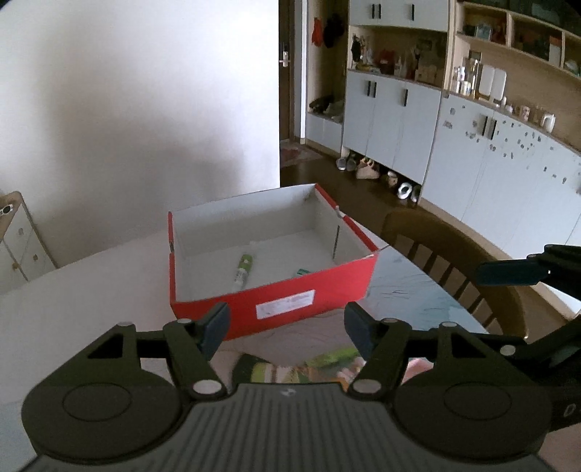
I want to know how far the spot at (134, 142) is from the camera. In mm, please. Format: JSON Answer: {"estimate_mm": 917}
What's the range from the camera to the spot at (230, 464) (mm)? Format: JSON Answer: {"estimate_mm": 34}
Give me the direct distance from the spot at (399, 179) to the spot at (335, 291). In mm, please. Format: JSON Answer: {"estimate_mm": 2082}
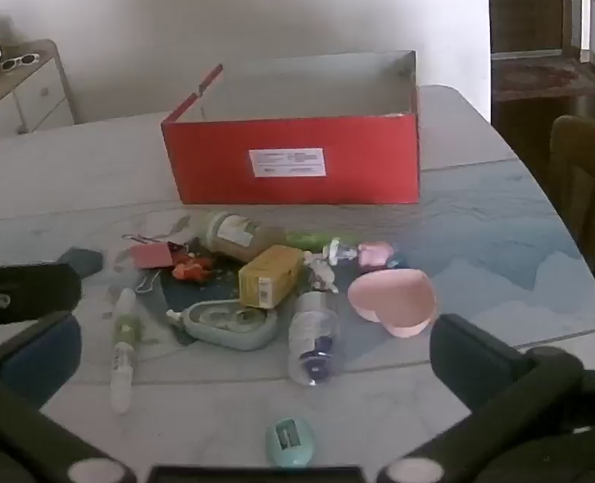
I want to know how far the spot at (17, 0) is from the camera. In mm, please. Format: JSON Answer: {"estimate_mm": 1292}
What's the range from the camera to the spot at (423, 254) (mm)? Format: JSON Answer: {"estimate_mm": 492}
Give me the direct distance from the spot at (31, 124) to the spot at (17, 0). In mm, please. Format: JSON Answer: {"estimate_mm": 421}
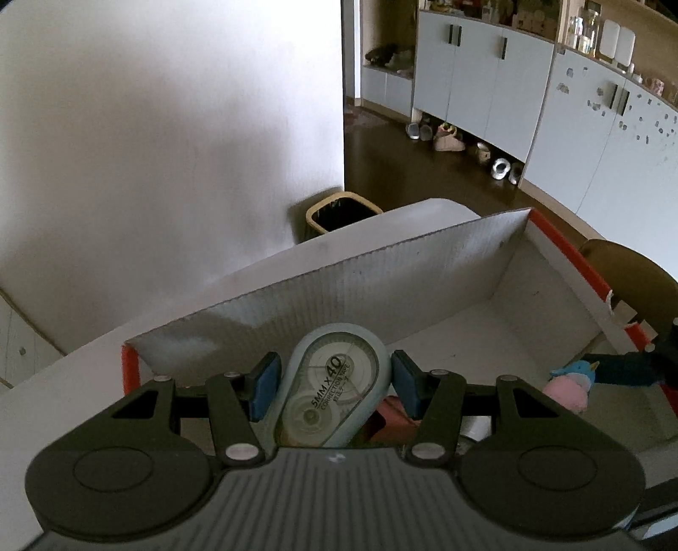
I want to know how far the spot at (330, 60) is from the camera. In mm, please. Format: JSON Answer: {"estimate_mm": 786}
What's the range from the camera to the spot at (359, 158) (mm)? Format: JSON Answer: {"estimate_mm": 1856}
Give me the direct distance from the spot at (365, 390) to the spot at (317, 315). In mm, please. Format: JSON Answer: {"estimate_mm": 65}
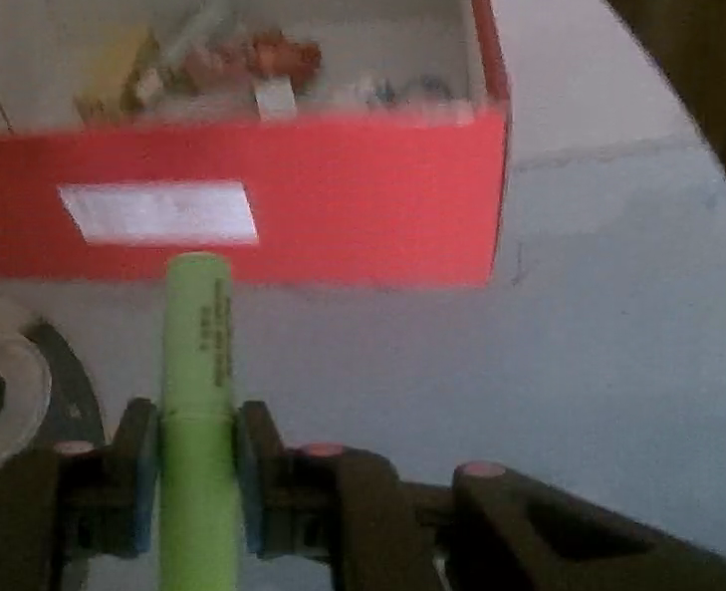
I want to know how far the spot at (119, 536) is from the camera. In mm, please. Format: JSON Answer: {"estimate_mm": 101}
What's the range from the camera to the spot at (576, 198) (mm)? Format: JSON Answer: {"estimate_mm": 346}
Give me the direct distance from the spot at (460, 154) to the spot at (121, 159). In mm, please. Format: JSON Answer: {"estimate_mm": 122}
